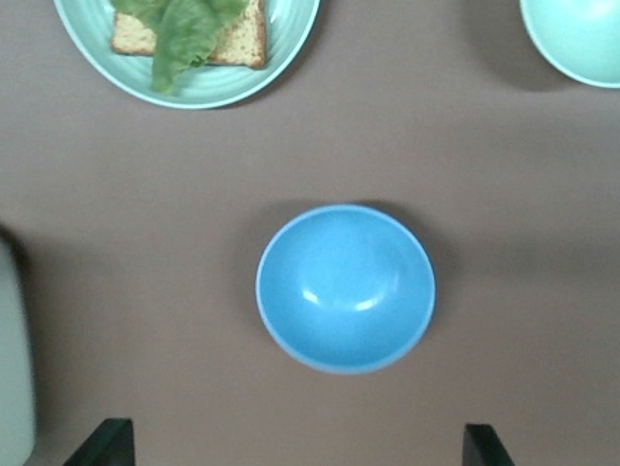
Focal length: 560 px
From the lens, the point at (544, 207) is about 443 millimetres away.
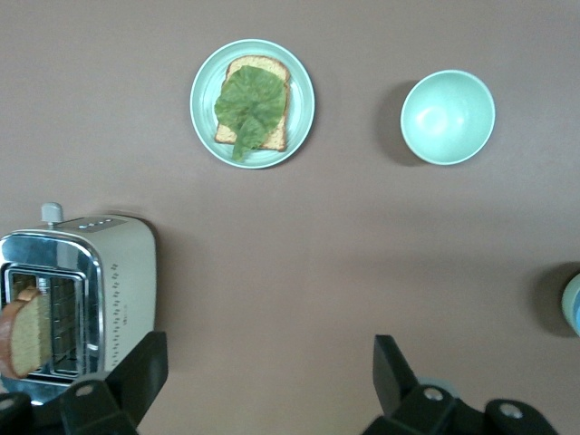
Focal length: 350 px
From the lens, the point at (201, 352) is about 656 millimetres away.
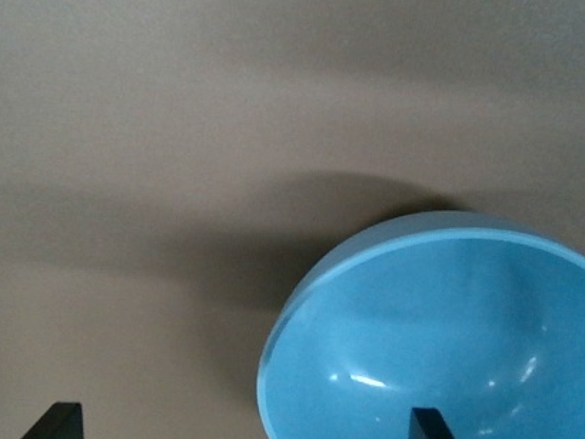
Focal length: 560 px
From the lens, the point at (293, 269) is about 239 millimetres away.
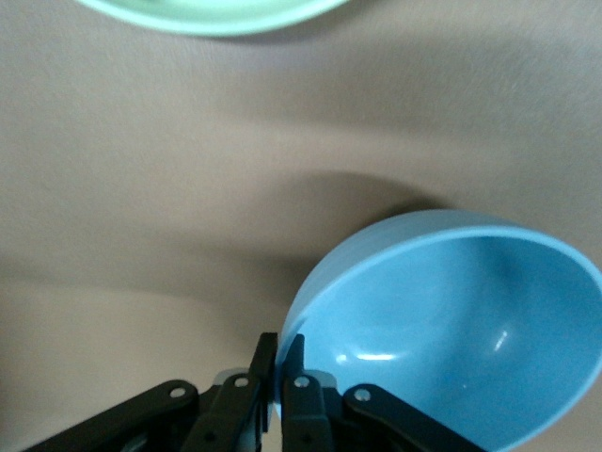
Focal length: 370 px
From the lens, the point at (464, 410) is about 187 millimetres away.
